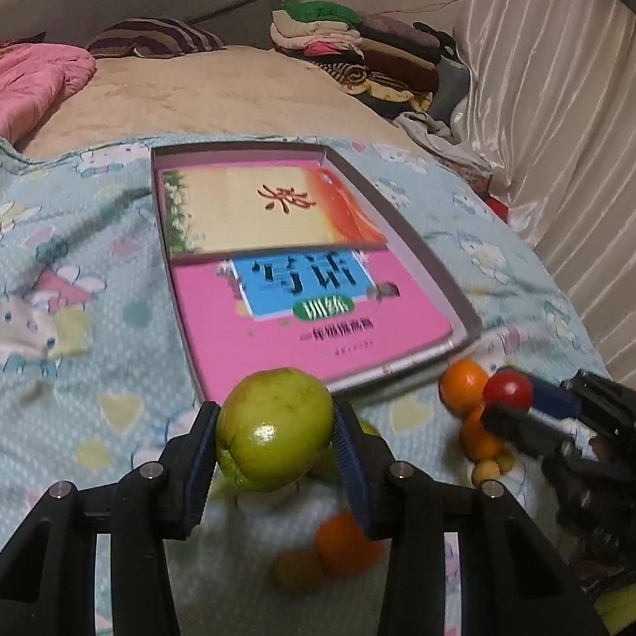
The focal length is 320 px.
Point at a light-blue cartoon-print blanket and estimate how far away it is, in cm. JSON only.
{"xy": [28, 361], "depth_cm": 16.3}
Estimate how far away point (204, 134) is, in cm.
38.6
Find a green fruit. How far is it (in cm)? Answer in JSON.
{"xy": [274, 429], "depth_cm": 9.2}
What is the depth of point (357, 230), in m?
0.289
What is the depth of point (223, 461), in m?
0.099
